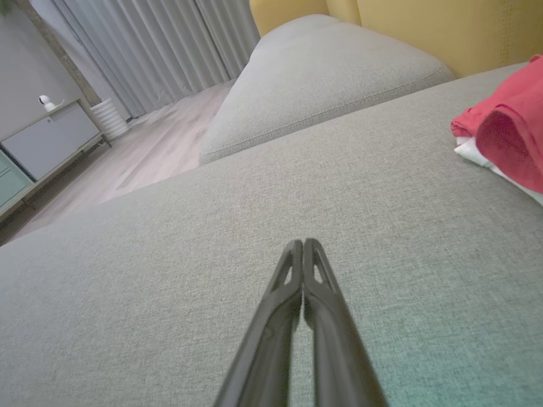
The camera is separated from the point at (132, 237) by 300 millimetres.
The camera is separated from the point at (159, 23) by 3247 millimetres.
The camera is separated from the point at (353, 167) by 243 millimetres.
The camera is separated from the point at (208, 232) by 248 millimetres.
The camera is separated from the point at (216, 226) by 251 millimetres.
